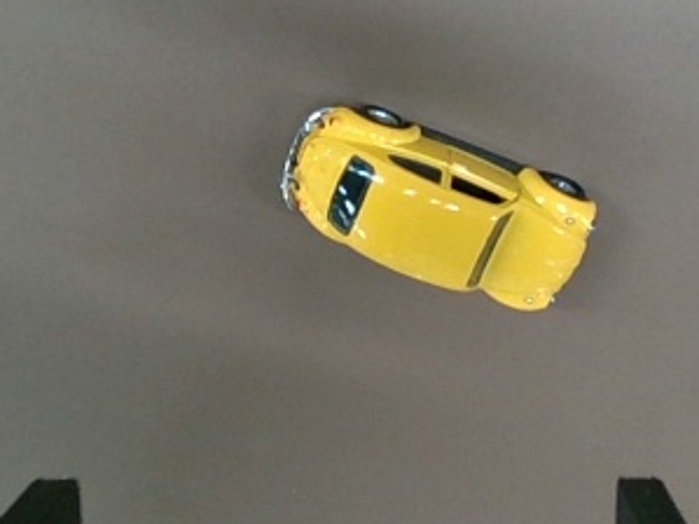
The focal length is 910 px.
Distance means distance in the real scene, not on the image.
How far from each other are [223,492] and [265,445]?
0.031 meters

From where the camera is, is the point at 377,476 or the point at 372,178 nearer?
the point at 372,178

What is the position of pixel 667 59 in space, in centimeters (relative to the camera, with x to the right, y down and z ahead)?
(10.7, -6.8, 29.4)

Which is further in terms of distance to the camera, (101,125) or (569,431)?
(569,431)

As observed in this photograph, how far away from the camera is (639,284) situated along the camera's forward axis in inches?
13.13

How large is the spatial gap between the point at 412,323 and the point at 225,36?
128 mm

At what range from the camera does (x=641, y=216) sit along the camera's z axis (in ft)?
1.054

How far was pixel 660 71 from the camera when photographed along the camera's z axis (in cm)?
29.6

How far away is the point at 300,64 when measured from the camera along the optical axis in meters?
0.306

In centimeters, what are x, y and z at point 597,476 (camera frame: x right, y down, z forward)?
(10.1, 8.6, 37.4)

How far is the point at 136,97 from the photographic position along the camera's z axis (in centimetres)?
31.6

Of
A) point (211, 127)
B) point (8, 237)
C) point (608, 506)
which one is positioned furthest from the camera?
point (608, 506)

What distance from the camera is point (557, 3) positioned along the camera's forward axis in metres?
0.289

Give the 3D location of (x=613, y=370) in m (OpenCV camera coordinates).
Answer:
(0.102, 0.041, 0.351)

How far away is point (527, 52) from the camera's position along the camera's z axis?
29.7 centimetres

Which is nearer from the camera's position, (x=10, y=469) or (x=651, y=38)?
(x=651, y=38)

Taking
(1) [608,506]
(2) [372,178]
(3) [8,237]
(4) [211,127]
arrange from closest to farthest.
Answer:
(2) [372,178]
(4) [211,127]
(3) [8,237]
(1) [608,506]

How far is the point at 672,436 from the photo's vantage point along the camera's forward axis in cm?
36.3

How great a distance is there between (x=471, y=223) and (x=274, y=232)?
8.2 cm

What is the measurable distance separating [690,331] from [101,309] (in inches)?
8.81

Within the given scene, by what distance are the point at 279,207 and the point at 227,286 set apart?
1.53 inches

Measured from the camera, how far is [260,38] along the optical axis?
0.303 m

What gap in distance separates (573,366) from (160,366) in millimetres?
160
